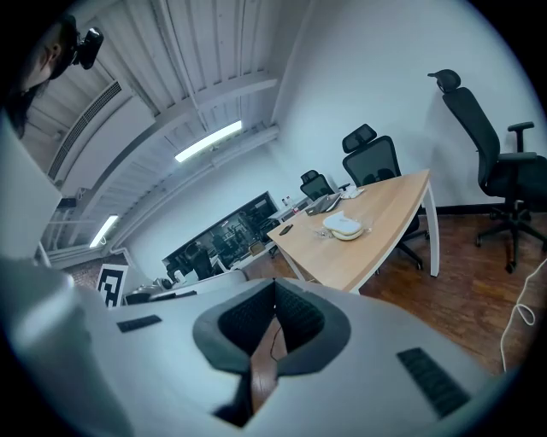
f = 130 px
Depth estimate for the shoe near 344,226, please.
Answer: Approximately 1.6 feet.
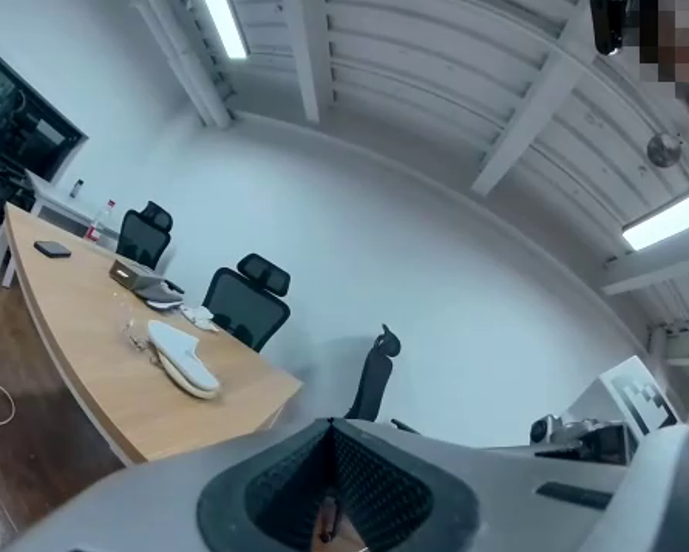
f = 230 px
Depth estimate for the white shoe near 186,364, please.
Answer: Approximately 1.3 feet.
